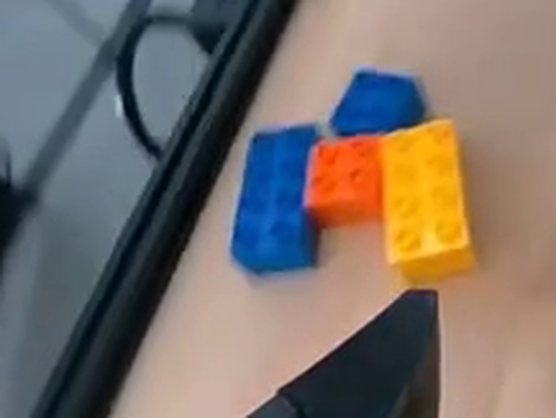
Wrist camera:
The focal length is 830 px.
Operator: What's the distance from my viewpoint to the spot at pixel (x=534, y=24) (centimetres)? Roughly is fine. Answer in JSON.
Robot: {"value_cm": 37}
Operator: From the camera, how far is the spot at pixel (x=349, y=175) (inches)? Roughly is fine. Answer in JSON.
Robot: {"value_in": 14}
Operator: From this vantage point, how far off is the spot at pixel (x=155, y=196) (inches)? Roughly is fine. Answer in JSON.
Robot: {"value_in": 15}
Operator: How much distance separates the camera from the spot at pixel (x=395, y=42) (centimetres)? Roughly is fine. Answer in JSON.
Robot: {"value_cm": 41}
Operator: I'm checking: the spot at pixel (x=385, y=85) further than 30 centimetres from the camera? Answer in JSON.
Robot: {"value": true}
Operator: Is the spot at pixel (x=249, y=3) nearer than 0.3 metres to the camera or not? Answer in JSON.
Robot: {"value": false}
